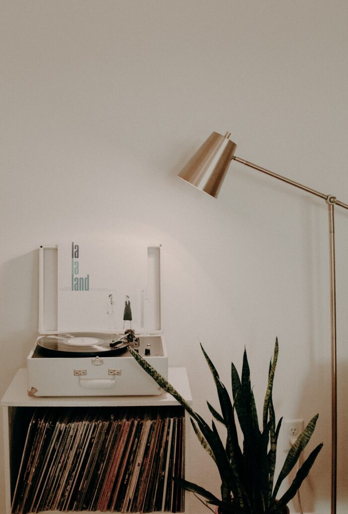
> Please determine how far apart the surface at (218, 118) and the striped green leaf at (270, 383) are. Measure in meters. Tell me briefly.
0.96 m
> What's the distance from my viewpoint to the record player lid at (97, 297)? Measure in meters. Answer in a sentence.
It's about 2.38 m away.
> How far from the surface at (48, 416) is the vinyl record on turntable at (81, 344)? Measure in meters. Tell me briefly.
Somewhere around 0.25 m.
